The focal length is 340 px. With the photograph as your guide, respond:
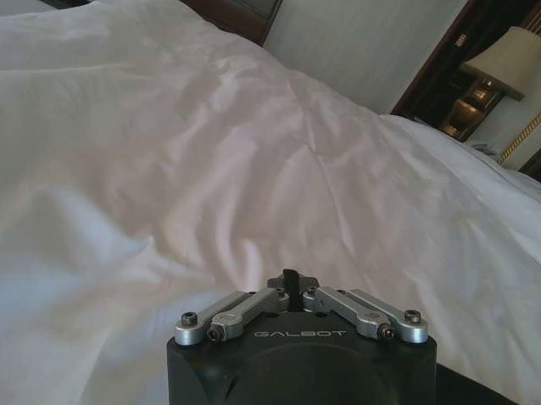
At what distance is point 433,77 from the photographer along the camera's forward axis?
3.254 metres

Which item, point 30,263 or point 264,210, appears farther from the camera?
point 264,210

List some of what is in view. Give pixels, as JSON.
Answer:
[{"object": "shirt", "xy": [478, 392]}]

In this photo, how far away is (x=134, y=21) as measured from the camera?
703mm

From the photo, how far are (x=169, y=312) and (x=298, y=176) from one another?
29.2 cm

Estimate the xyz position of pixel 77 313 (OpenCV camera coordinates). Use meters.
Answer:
(-0.108, 0.062, 0.186)

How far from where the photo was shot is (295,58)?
321.1cm

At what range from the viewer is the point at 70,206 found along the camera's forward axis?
0.237 metres

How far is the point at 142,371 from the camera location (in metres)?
0.171

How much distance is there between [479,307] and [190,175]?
0.395m

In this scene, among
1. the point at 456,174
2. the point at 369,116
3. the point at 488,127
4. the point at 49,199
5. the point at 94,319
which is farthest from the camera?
the point at 488,127

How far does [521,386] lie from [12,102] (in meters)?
0.540

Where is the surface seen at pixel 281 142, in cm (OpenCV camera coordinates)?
(1.7, -9.4, 53.2)

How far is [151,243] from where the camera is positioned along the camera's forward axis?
0.812 feet

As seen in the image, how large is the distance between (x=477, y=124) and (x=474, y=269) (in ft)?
7.667

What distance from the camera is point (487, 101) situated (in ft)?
7.315

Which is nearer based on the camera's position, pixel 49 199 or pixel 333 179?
pixel 49 199

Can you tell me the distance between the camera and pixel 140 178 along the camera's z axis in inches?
12.25
